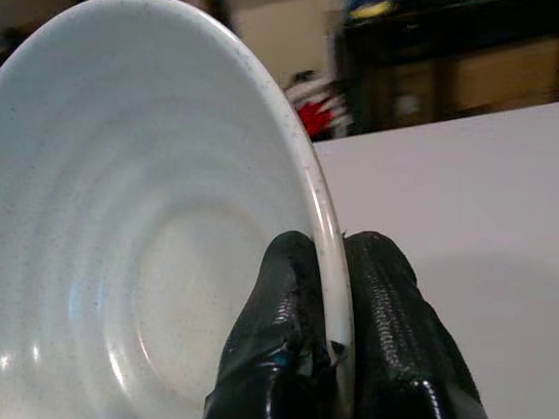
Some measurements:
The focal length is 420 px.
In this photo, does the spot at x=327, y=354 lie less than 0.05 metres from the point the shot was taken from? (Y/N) N.
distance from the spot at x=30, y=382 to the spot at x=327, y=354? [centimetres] About 13.3 centimetres.
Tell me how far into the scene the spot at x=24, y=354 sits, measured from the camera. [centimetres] About 15.0 centimetres.
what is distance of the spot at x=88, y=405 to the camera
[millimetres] About 144 millimetres.
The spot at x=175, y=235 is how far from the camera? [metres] About 0.143 metres.
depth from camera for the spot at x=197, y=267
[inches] About 5.4 inches.
